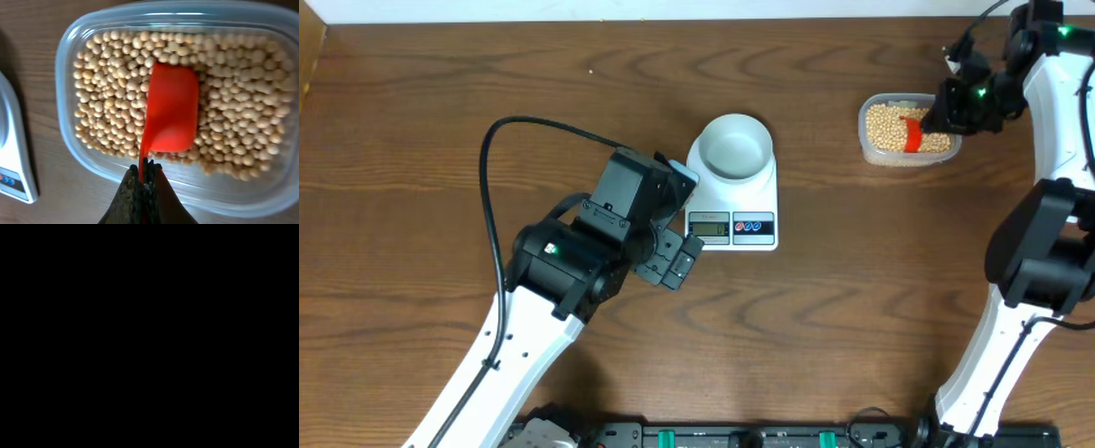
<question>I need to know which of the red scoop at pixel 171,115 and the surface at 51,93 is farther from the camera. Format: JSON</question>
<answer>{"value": "surface at 51,93"}</answer>
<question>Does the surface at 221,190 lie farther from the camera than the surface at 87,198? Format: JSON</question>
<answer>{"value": false}</answer>
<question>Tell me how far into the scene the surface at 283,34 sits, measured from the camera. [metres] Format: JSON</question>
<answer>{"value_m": 0.108}</answer>
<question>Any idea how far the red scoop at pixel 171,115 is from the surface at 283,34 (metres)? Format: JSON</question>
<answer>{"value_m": 0.072}</answer>
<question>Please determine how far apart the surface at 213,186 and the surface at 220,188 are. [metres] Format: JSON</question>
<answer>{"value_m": 0.005}</answer>
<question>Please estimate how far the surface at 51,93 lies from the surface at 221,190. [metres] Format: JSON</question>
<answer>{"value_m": 0.214}</answer>
